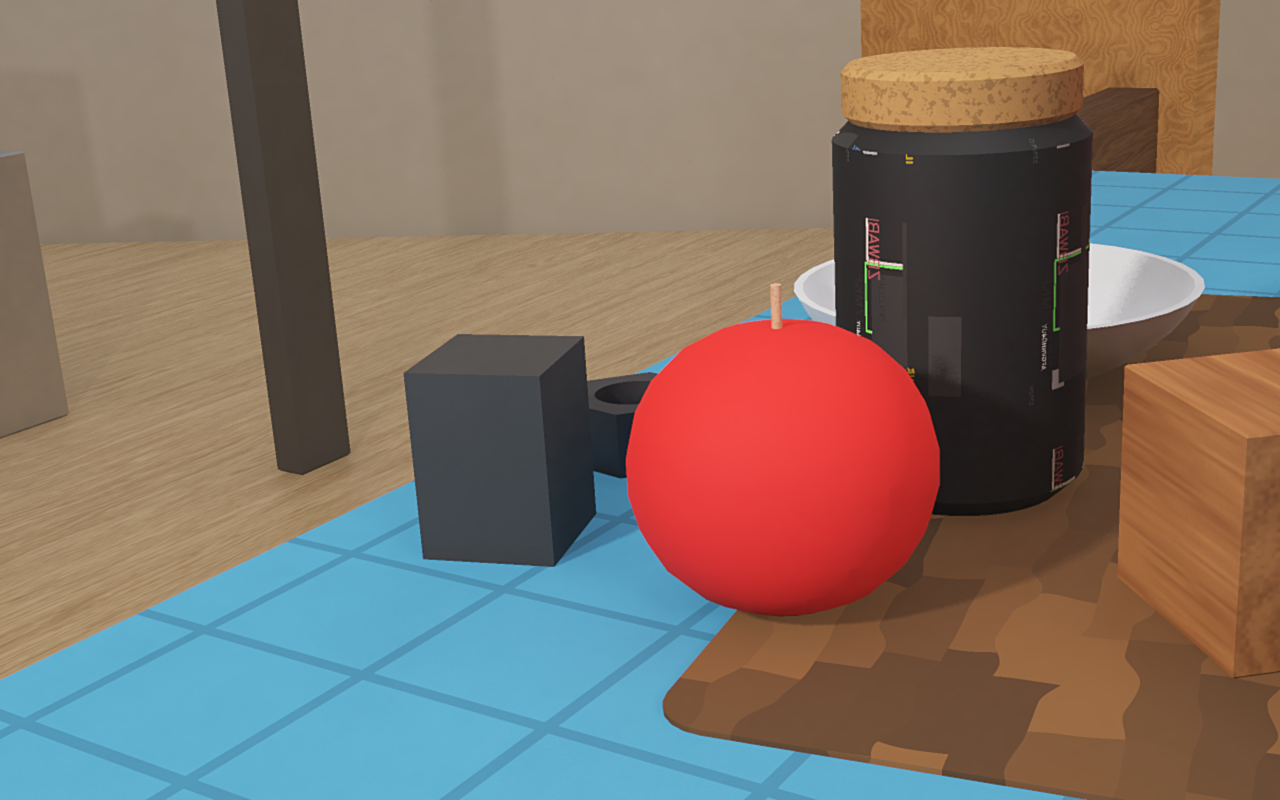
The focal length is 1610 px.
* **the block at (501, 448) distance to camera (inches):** 16.4
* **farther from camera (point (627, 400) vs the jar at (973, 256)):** point (627, 400)
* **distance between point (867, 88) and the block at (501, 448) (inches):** 5.2
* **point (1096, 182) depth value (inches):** 35.4
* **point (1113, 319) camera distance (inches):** 22.8
